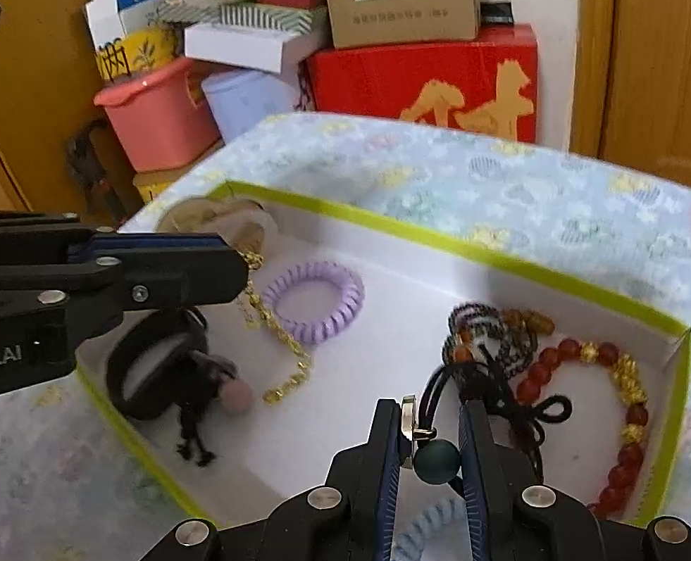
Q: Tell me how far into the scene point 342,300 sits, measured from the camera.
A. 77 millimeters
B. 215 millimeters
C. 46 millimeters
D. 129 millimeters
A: B. 215 millimeters
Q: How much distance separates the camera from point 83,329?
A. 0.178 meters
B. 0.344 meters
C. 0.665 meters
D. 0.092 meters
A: D. 0.092 meters
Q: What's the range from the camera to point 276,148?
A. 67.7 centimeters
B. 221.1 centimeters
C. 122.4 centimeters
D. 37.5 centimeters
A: D. 37.5 centimeters
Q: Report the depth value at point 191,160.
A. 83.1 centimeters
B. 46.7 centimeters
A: A. 83.1 centimeters
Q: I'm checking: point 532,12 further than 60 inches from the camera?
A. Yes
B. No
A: B. No
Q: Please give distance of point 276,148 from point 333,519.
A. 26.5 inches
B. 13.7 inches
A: B. 13.7 inches
